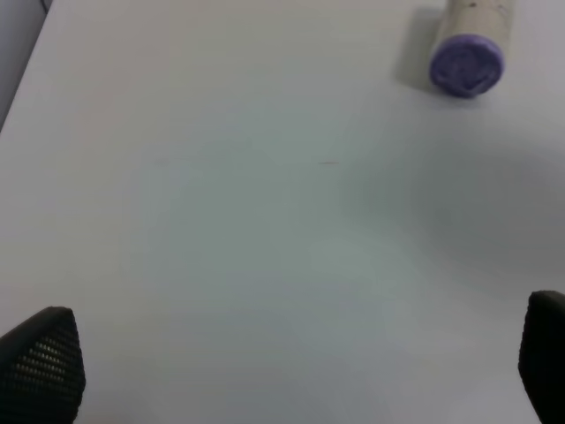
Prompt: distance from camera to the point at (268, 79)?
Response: Approximately 50.0 centimetres.

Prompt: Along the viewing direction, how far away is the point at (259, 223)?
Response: Approximately 41.6 centimetres.

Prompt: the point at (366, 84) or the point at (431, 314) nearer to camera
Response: The point at (431, 314).

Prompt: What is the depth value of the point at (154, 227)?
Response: Approximately 41.8 centimetres.

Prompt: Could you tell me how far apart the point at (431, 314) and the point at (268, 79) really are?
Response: Approximately 26.0 centimetres.

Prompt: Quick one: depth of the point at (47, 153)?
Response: Approximately 46.2 centimetres.

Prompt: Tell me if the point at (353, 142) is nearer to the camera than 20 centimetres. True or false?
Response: False.

